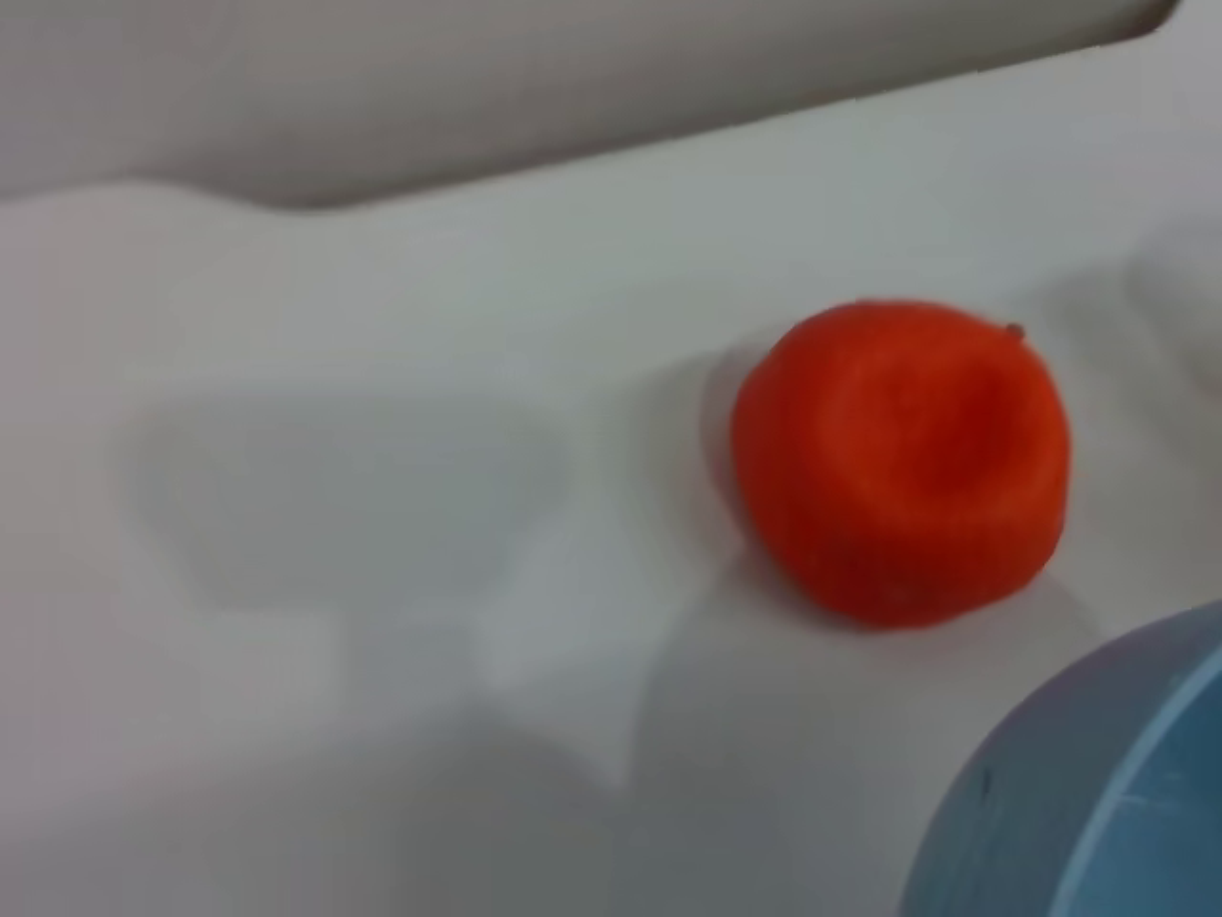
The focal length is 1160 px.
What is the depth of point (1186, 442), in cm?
34.6
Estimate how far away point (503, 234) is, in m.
0.328
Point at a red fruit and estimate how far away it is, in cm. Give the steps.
Position in the image: (902, 428)
Edges: (736, 464), (1068, 464)
Span in pixels = 1068 - 736 = 332 px
Physical span ≈ 7.6 cm
Depth = focal length × physical span / span in pixels = 1160 × 7.6 / 332 = 26.6 cm
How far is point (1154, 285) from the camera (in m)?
0.369
